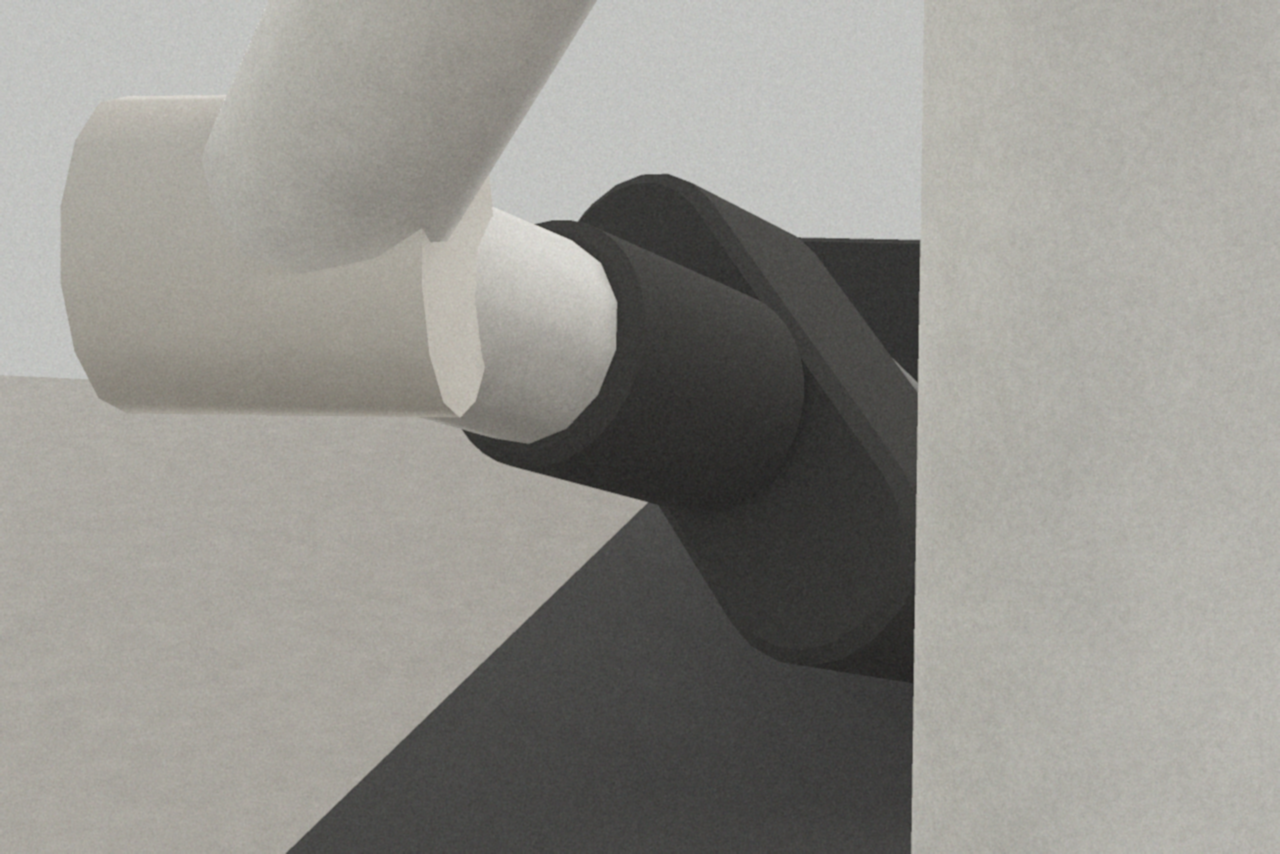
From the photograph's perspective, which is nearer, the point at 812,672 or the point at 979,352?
the point at 979,352

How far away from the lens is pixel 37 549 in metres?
3.970

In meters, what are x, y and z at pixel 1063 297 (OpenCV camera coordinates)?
(0.039, -0.012, 0.175)

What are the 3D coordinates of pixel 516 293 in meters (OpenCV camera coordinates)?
(-0.023, -0.025, 0.364)

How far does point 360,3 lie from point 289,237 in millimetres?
50

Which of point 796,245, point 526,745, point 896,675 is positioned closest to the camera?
point 896,675

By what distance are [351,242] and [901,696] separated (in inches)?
21.63

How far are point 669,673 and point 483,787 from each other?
5.47 inches

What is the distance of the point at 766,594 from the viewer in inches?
17.30

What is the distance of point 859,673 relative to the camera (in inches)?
17.73

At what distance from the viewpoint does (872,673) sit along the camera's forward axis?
45.2cm

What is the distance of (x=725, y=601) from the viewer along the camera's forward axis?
0.446 meters

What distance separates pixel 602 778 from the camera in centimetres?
74.0

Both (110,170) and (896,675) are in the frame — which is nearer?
(110,170)

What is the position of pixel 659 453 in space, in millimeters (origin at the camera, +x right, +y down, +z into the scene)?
(4, 6, 408)

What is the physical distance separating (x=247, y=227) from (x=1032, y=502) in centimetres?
17.3

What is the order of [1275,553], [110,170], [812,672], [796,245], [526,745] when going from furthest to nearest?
[812,672] > [526,745] > [796,245] > [110,170] > [1275,553]

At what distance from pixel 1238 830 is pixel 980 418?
46 millimetres

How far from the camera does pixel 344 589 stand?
367.4cm

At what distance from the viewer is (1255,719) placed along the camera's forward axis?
0.179 meters

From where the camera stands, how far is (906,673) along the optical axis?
1.502ft

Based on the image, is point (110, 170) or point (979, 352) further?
point (110, 170)

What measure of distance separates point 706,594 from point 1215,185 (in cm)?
79.2
